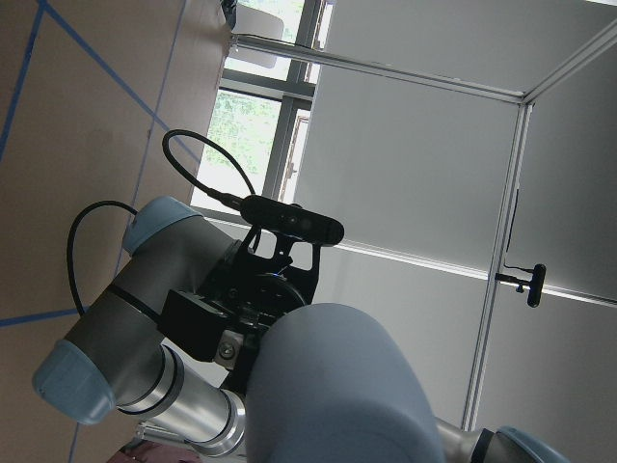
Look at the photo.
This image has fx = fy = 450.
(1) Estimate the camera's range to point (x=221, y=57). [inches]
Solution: approximately 51.1 inches
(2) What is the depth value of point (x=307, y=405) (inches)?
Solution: approximately 7.5 inches
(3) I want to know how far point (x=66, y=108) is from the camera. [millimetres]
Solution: approximately 627 millimetres
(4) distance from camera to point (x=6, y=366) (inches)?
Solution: approximately 24.4 inches
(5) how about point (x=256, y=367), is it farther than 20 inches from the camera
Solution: no
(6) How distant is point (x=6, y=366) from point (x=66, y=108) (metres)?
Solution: approximately 0.369 metres
